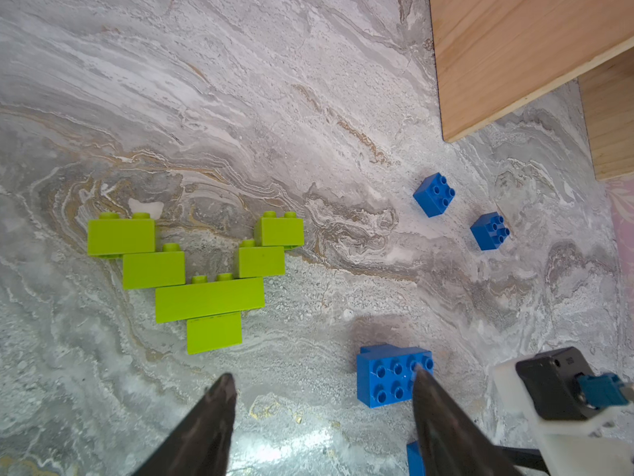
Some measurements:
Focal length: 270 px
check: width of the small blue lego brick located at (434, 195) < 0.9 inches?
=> No.
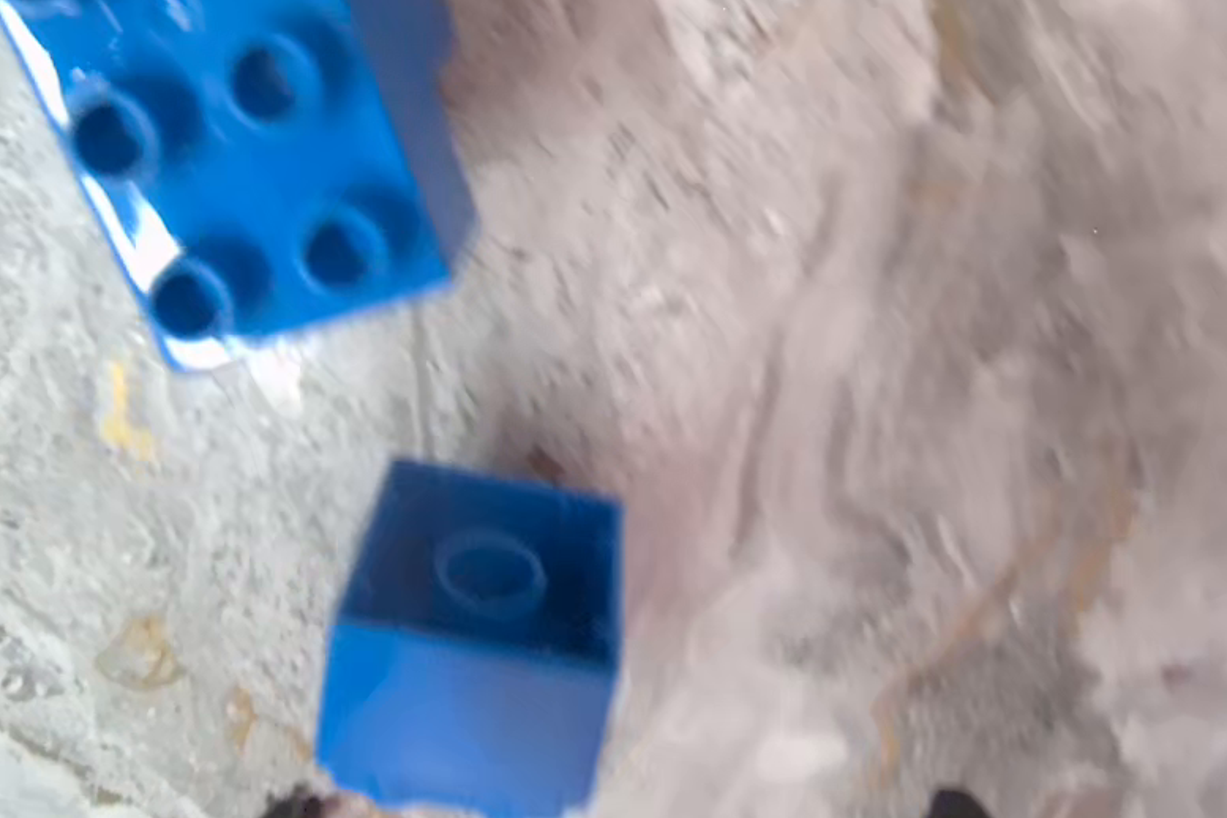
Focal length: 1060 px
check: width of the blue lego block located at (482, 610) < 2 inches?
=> Yes.
